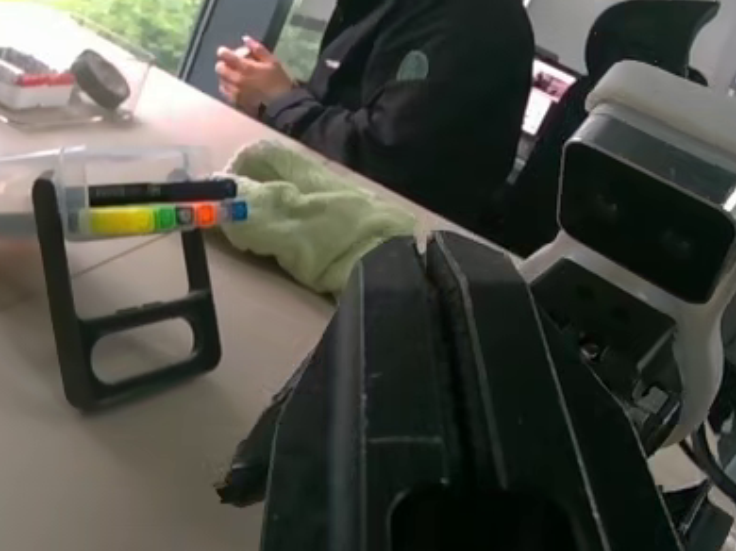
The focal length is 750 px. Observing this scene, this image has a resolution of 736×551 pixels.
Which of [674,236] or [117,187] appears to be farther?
[117,187]

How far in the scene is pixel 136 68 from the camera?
25.63 inches

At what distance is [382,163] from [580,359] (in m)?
0.830

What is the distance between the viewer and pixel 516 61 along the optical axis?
35.47 inches

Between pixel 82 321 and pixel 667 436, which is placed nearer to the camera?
pixel 667 436

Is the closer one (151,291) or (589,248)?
(589,248)

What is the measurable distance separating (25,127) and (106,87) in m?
0.096

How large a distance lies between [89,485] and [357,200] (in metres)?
0.269

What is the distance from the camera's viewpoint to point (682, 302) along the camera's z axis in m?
0.196

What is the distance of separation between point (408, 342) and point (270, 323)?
367mm

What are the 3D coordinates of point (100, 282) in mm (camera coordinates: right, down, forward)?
(-140, 4, 389)

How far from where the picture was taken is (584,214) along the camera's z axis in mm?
196

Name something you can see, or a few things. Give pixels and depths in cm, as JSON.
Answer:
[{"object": "small black-framed pen holder", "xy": [123, 317], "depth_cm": 31.2}]

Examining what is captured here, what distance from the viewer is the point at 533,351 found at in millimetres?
69

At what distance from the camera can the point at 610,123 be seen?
7.24 inches

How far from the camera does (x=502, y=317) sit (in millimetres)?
72

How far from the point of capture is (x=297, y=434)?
64mm

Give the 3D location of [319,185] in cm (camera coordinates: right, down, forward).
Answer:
(-3.3, -6.2, 51.4)
